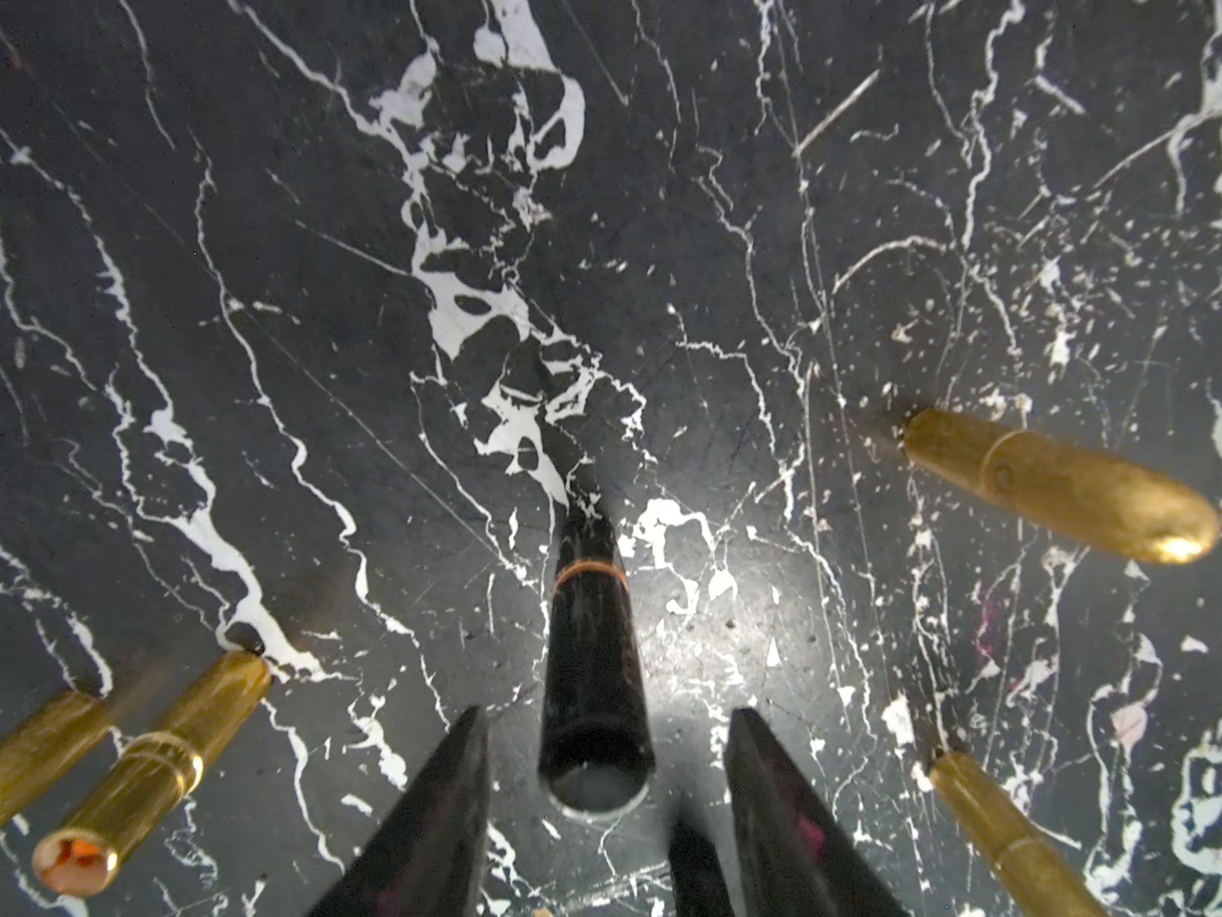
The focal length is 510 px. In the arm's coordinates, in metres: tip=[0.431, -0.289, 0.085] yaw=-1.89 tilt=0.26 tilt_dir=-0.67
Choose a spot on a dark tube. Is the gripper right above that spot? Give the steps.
Dark tube: pixel (595, 769)
Where the gripper would land: (617, 737)
Offset right in the image ≈ -0.005 m
Offset up in the image ≈ 0.002 m
Image right, in the arm's axes = (cos(yaw), sin(yaw)) = (cos(-1.89), sin(-1.89)) = (-0.314, -0.949)
Image up, in the arm's axes = (-sin(yaw), cos(yaw)) = (0.949, -0.314)
Move = offset right × image right + offset up × image up = -0.005 × (-0.314, -0.949) + 0.002 × (0.949, -0.314) = (0.003, 0.004) m
New position = tip + move = (0.431, -0.289) + (0.003, 0.004) = (0.434, -0.285) m
Length of the move = √(0.003² + 0.004²) = 0.005 m
Lined up (within 0.02 m)? 0.005 < 0.02, so yes
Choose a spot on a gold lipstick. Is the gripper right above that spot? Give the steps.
Gold lipstick: pixel (80, 854)
Where the gripper would land: (617, 737)
Offset right in the image ≈ -0.117 m
Offset up in the image ≈ -0.037 m
Image right, in the arm's axes = (cos(yaw), sin(yaw)) = (cos(-1.89), sin(-1.89)) = (-0.314, -0.949)
Image up, in the arm's axes = (-sin(yaw), cos(yaw)) = (0.949, -0.314)
Move = offset right × image right + offset up × image up = -0.117 × (-0.314, -0.949) + (-0.037) × (0.949, -0.314) = (0.002, 0.123) m
New position = tip + move = (0.431, -0.289) + (0.002, 0.123) = (0.433, -0.166) m
Length of the move = √(0.002² + 0.123²) = 0.123 m
Lined up (within 0.02 m)? 0.123 ≥ 0.02, so no
